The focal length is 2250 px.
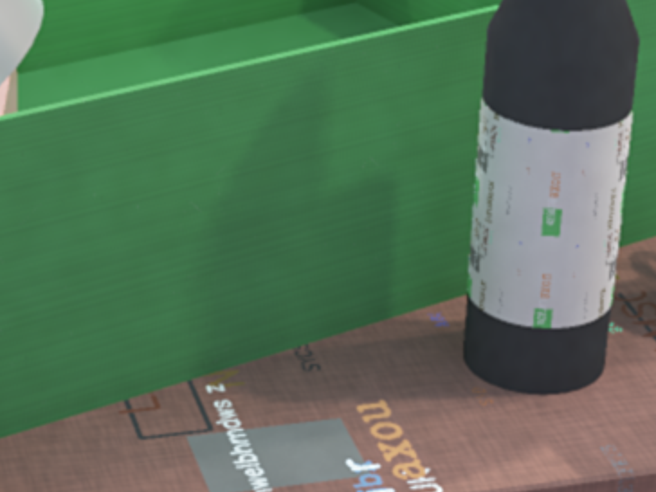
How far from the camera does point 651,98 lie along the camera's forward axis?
1.285 meters

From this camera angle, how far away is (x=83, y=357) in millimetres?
1120

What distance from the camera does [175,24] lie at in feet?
5.135

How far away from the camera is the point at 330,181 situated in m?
1.168

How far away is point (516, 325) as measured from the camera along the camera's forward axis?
1.151 m

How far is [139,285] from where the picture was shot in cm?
112.2

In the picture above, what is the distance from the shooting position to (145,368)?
1.146 metres

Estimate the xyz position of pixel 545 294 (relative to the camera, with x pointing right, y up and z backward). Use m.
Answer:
(0.110, -0.025, -1.140)

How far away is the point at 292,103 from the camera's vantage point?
3.714 feet

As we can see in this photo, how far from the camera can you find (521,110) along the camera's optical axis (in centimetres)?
110.0
